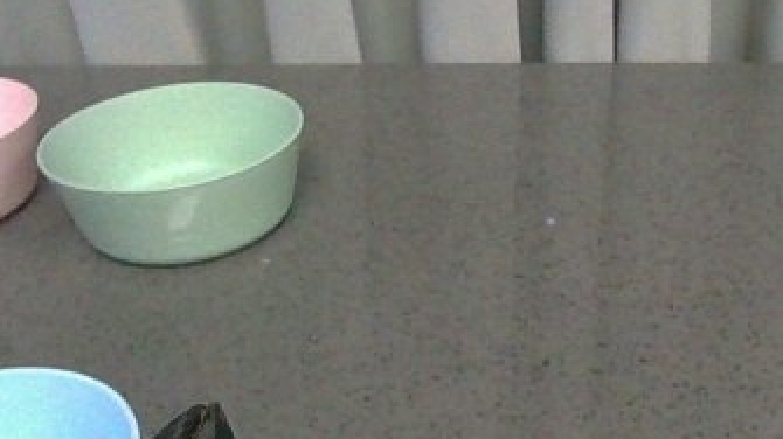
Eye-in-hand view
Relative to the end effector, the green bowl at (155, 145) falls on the left.
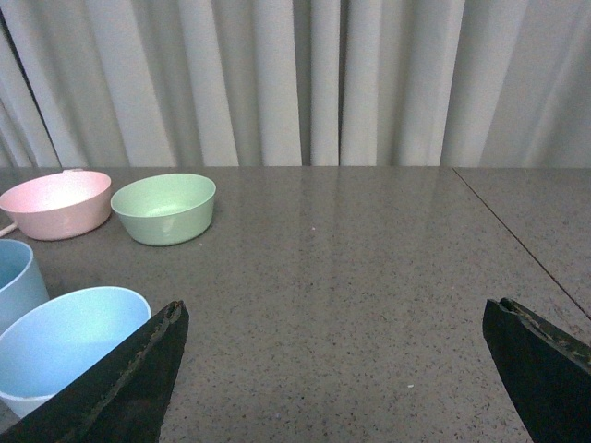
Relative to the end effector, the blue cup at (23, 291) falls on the left.
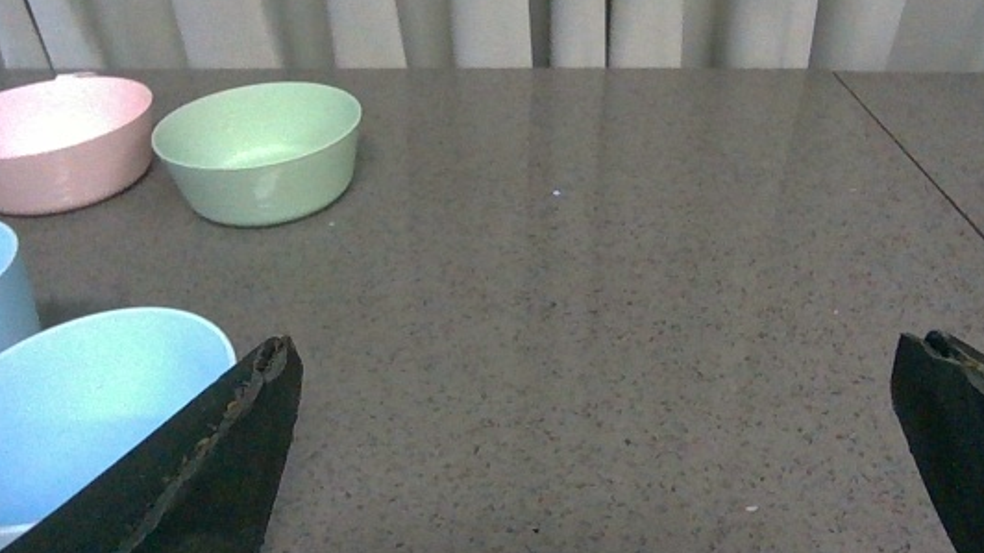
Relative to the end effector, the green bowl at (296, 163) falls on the left.
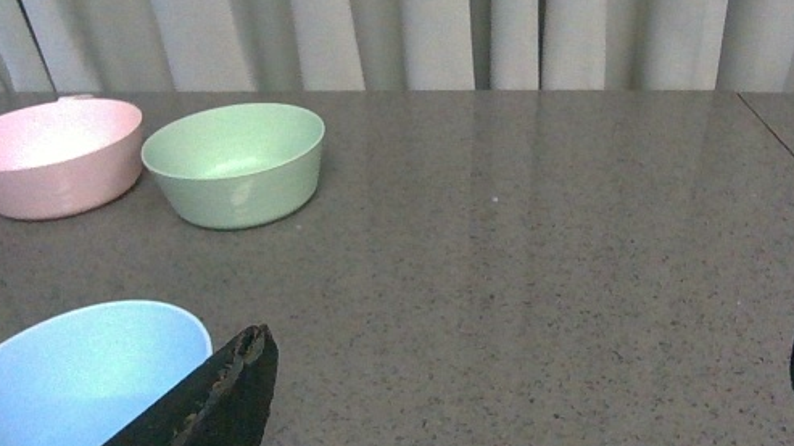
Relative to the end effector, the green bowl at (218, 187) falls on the left.
